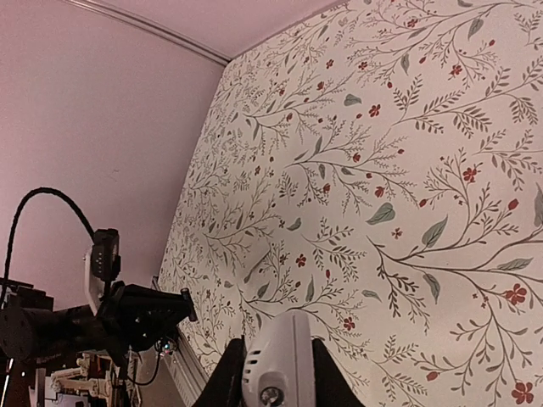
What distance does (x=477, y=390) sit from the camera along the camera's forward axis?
0.15 m

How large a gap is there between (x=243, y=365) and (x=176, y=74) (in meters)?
0.89

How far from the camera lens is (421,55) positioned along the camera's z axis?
26.9cm

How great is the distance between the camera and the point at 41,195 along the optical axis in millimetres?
636

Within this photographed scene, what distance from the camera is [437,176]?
233 millimetres

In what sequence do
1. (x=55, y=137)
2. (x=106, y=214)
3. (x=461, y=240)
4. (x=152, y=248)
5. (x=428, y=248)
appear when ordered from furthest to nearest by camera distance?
(x=152, y=248) > (x=106, y=214) > (x=55, y=137) > (x=428, y=248) > (x=461, y=240)

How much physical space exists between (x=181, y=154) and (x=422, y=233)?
2.499ft

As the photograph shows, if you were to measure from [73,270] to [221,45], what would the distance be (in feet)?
2.66

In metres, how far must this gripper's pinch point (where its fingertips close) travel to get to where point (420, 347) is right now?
0.18

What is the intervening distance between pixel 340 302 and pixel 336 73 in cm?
30.9

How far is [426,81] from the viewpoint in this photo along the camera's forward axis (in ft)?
0.85

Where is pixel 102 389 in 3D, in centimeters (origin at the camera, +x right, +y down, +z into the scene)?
(-88.3, 96.8, 109.9)

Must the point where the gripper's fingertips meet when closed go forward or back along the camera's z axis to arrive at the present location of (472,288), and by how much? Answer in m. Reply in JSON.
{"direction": "forward", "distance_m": 0.090}

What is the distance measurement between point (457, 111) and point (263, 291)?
32.8 cm

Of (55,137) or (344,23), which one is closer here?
(344,23)

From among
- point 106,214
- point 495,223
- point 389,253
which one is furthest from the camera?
point 106,214

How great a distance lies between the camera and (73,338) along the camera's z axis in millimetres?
255

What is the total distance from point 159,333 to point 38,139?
0.69 m

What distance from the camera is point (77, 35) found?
603 mm

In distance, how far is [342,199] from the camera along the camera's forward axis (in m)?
0.32

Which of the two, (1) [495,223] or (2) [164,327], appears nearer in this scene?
(1) [495,223]

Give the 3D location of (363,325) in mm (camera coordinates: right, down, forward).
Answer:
(88, 119, 255)

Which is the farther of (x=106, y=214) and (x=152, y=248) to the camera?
(x=152, y=248)

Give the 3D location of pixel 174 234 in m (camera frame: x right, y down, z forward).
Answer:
(-0.275, 0.089, 0.773)

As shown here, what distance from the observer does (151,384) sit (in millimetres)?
689

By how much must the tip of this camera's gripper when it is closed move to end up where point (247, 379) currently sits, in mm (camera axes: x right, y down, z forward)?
(-7, -10, -33)

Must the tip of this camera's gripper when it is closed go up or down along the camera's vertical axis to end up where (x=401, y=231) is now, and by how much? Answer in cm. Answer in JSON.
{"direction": "up", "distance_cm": 2.5}
